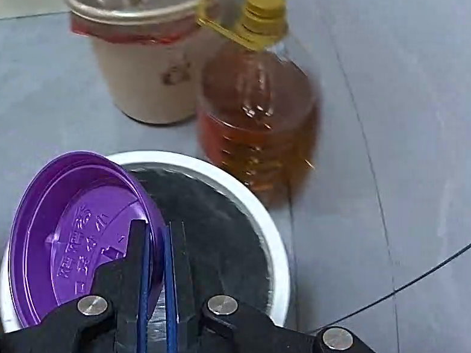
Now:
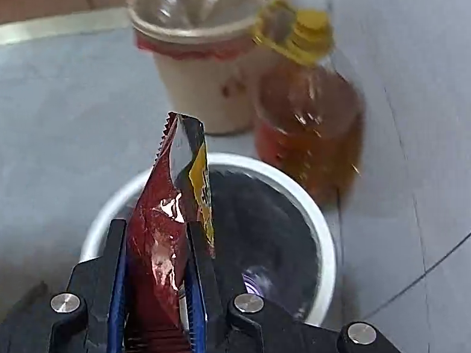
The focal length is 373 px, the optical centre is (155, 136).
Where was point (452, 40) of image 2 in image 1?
[433, 23]
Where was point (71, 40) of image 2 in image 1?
[10, 25]
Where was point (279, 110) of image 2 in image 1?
[225, 101]
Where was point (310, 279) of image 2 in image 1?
[260, 291]
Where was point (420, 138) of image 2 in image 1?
[389, 134]
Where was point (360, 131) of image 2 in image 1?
[314, 123]
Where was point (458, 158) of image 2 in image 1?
[438, 159]
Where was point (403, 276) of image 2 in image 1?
[366, 287]
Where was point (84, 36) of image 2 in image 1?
[23, 21]
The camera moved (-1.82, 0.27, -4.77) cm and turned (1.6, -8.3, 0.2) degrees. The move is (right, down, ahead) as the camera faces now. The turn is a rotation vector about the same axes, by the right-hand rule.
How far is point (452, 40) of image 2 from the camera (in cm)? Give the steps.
In image 1: (433, 23)
Lens distortion: too large to triangulate
Depth by eye ≈ 20.0 cm
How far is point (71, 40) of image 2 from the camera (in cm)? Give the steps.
In image 1: (10, 25)
Lens distortion: too large to triangulate
Depth by eye ≈ 109.7 cm
